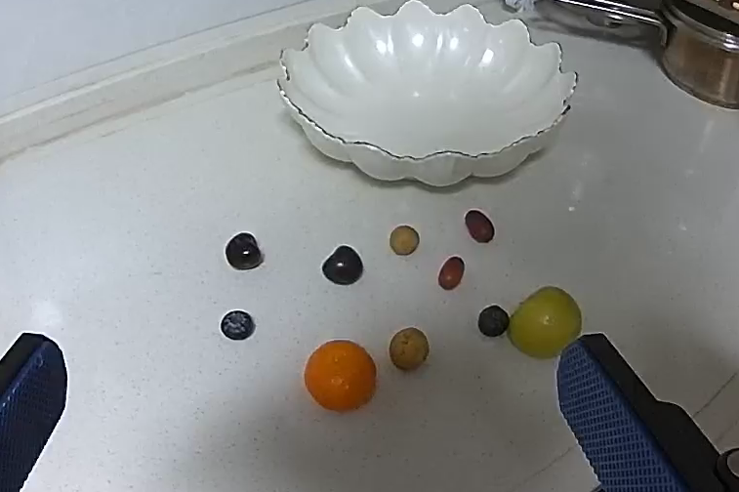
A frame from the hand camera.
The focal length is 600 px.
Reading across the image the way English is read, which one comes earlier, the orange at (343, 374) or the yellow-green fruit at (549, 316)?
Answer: the orange
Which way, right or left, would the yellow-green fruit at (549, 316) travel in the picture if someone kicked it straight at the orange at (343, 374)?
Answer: left
